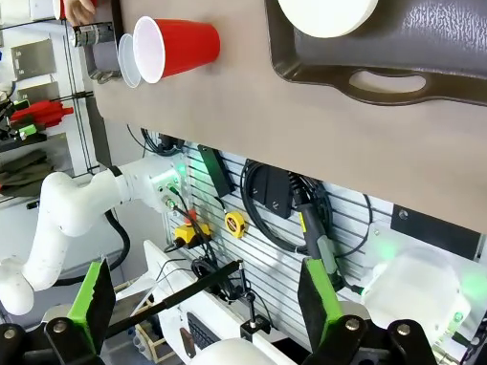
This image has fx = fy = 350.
Relative to the camera, the can sits at a depth of 0.83m.
The true length of the red cup at 171,47, not its pixel size, is 0.13m.
Seen from the camera, the red cup at 171,47 lies at a depth of 0.44m.
